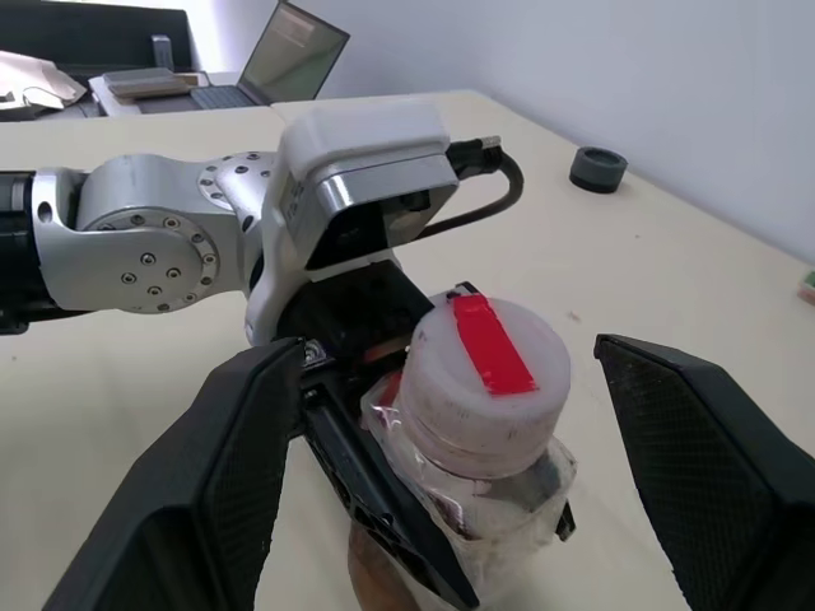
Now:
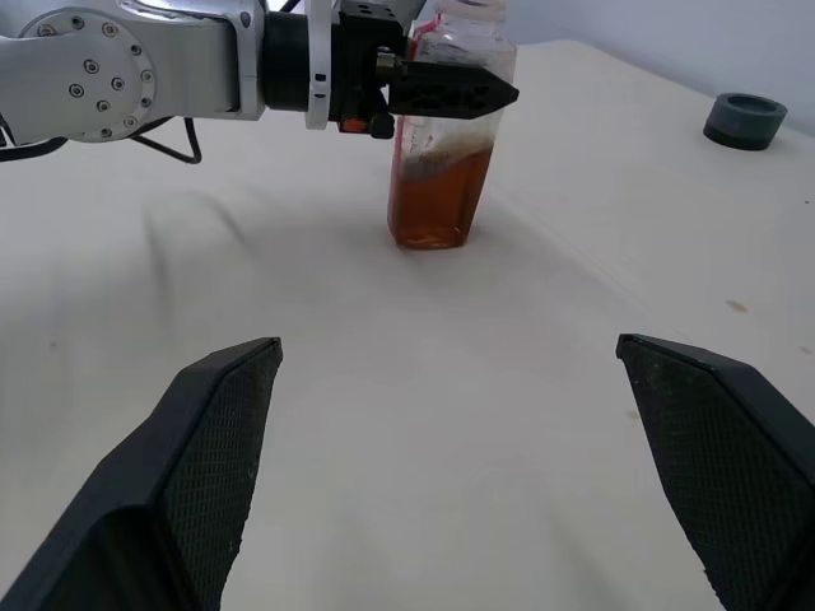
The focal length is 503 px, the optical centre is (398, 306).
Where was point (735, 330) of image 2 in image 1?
[572, 333]
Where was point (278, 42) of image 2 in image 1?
moved
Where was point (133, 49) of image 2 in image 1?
moved
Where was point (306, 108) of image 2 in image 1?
moved
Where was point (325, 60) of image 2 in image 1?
moved
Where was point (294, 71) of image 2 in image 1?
moved
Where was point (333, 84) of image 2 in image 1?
moved
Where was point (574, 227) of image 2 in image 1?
[460, 255]
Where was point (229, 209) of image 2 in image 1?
hidden
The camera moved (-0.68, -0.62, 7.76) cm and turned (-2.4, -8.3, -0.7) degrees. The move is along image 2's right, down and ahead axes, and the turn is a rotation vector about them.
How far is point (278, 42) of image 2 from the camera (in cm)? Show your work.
Match in image 1: it moved, so can't triangulate
Estimated depth ≈ 24.9 cm
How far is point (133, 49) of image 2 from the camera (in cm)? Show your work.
Match in image 1: it moved, so can't triangulate
Estimated depth ≈ 22.2 cm
